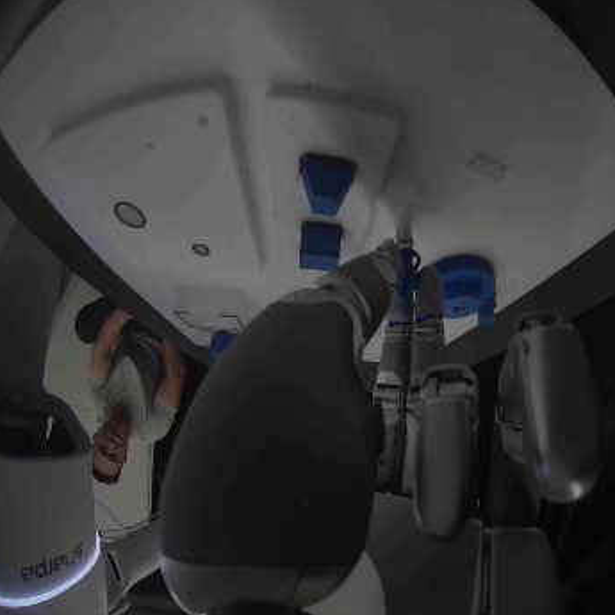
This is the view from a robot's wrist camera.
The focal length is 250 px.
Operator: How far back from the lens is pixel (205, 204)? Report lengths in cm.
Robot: Around 12.5 cm.
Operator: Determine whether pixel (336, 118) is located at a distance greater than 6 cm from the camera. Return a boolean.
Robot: true
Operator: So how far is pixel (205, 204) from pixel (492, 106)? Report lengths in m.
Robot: Just about 0.139 m.
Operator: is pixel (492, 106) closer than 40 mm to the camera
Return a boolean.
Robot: false
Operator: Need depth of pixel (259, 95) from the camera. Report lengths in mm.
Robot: It's roughly 85 mm from the lens.
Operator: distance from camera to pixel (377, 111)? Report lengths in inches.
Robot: It's 3.2 in away.
